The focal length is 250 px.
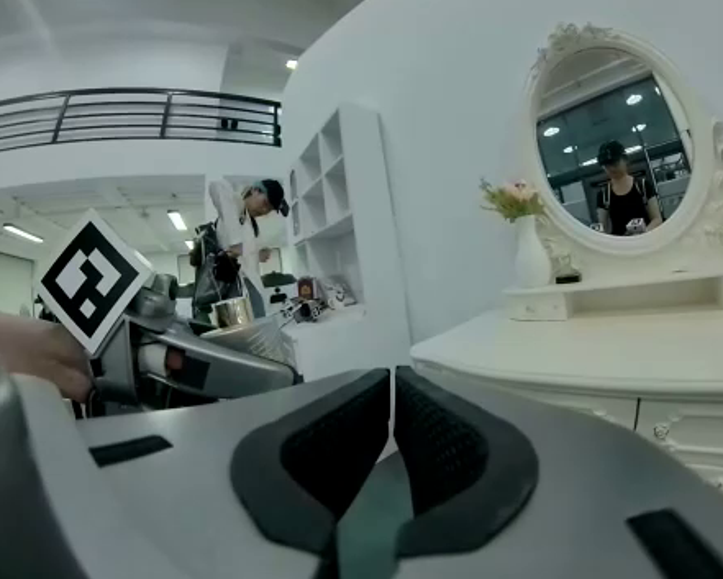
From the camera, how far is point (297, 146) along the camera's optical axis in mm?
2357

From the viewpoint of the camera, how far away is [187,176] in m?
2.906

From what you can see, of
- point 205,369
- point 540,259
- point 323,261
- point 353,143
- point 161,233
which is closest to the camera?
point 205,369

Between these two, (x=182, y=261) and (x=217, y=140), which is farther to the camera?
(x=182, y=261)

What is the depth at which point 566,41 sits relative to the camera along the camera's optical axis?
34.3cm

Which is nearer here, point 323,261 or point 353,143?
point 353,143

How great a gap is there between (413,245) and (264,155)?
3326mm

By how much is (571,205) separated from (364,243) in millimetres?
859

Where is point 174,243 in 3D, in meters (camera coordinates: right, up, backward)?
(-3.773, 0.779, -4.396)

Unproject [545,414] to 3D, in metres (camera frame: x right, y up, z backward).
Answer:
(0.055, -0.041, -0.063)

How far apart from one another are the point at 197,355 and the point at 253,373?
0.122 feet

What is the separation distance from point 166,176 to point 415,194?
3618mm

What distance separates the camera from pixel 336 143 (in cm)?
130.1

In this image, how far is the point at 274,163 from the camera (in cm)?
341.1

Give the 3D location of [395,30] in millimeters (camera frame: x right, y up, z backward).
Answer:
(156, 1464, -943)

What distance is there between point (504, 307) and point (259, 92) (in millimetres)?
4950

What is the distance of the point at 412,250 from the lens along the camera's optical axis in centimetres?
118.8

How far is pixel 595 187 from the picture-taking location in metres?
0.482

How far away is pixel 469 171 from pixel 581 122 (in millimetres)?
437

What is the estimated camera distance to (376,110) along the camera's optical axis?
1204mm

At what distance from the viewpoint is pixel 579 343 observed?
1.259 ft

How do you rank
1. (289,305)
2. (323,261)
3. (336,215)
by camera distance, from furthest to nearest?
(323,261) → (289,305) → (336,215)

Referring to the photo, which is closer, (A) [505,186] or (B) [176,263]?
(A) [505,186]
